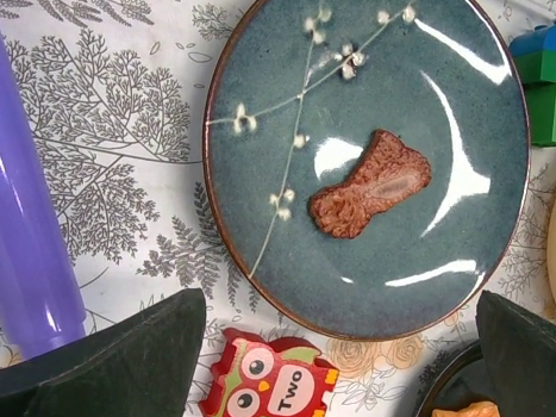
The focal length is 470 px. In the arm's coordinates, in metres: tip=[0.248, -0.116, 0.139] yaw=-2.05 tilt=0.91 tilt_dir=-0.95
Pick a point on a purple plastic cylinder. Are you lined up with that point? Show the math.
Purple plastic cylinder: pixel (19, 248)
Going straight down, the gripper lands at: (248, 266)
Offset right in the picture ≈ -0.093 m
Offset up in the picture ≈ 0.012 m
Picture right, in the arm's axes = (cos(yaw), sin(yaw)) = (cos(-2.05), sin(-2.05)) = (-0.461, -0.887)
Picture up, in the arm's axes = (-sin(yaw), cos(yaw)) = (0.887, -0.461)
Move = offset right × picture right + offset up × picture up = -0.093 × (-0.461, -0.887) + 0.012 × (0.887, -0.461) = (0.054, 0.077) m
Target = tip + move = (0.248, -0.116) + (0.054, 0.077) = (0.302, -0.039) m
Length of the move = √(0.054² + 0.077²) = 0.094 m
Lined up (within 0.02 m)? 0.094 ≥ 0.02, so no
